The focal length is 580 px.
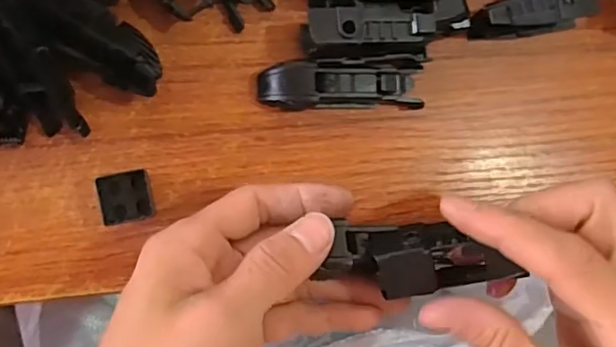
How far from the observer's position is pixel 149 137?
0.244 metres

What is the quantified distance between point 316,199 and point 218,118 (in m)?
0.059

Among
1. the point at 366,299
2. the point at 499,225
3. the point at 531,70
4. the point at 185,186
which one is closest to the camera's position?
the point at 499,225

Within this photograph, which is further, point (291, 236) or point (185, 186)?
point (185, 186)

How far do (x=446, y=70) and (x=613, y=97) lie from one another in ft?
0.288

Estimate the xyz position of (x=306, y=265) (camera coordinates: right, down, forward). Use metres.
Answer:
(0.000, 0.032, 0.200)

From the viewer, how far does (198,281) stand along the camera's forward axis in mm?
193

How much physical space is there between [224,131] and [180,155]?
22 millimetres

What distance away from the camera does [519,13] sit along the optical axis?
0.247 m

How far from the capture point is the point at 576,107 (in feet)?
0.911

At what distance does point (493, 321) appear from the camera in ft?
0.635

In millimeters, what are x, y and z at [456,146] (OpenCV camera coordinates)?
(69, -12, 267)

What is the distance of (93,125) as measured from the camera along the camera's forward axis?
23.9 cm

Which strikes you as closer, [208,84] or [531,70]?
[208,84]

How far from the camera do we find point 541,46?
0.273 meters

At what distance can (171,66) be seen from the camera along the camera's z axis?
0.800 ft

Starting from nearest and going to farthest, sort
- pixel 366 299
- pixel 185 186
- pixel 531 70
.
pixel 366 299, pixel 185 186, pixel 531 70

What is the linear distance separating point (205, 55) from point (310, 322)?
12.1cm

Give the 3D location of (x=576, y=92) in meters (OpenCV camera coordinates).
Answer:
(0.130, -0.039, 0.278)

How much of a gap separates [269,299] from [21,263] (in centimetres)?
11.3

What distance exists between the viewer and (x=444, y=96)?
0.867 feet

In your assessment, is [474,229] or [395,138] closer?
[474,229]

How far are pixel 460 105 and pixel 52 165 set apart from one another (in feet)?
0.592
